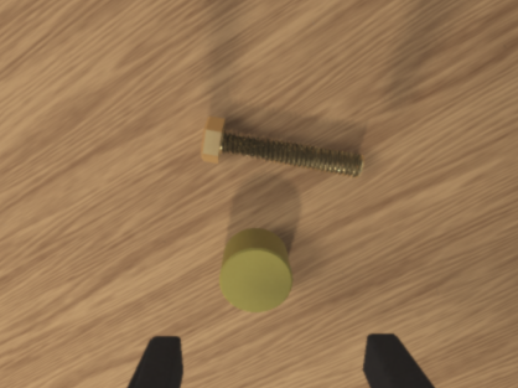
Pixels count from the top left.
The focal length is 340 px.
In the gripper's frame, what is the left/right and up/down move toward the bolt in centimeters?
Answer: 0.5cm to the right, 6.0cm up
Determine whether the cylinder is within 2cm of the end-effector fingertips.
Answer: nope
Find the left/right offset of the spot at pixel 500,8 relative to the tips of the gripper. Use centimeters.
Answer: 10.4cm to the right
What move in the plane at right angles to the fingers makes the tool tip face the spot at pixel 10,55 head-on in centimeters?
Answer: 12.1cm to the left, 10.3cm up
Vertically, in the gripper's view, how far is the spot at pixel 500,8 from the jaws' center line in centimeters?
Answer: 12.2cm up
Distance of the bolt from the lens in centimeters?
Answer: roughly 15.8cm
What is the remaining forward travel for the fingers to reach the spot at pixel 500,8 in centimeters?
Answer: roughly 7.5cm
